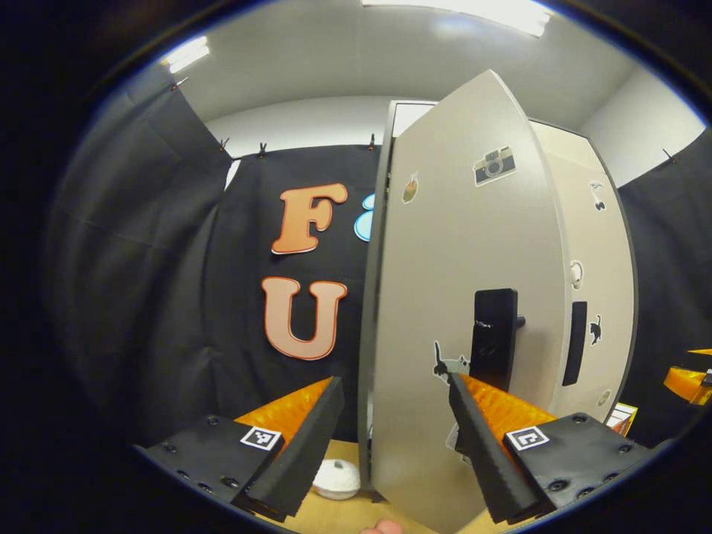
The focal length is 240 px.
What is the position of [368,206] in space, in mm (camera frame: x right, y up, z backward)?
(42, 263, -882)

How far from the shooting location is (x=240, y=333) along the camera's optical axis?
82.9 cm

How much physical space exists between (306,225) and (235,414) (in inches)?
36.08

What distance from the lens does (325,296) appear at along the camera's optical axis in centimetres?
81.8

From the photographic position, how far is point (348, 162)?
949 mm

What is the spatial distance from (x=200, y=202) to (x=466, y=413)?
1.011 m

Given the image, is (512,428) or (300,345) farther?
(300,345)

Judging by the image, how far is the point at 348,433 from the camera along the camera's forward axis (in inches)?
29.33

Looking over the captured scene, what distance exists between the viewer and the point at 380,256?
0.356m

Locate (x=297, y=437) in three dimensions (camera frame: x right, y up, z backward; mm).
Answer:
(-29, -81, -74)

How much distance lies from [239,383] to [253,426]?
0.919 meters

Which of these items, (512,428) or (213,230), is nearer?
(512,428)

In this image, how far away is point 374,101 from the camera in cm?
136.5

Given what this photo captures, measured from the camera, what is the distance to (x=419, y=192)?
1.008 ft

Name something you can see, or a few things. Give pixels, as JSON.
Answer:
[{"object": "coloured card", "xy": [621, 419]}]

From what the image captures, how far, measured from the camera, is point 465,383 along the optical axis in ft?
0.383

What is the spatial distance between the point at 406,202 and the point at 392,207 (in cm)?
3.5

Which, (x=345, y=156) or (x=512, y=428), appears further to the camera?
(x=345, y=156)
